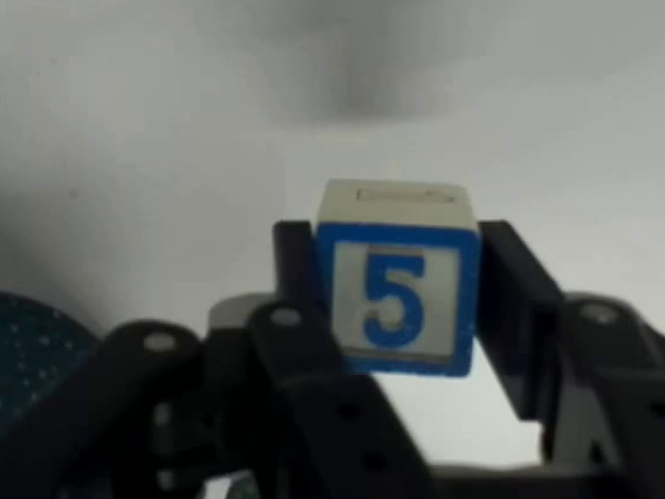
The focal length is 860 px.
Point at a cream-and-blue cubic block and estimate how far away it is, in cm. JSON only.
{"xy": [399, 301], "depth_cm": 15.6}
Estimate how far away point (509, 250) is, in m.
0.151
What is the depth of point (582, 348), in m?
0.117
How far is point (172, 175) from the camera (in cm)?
23.9
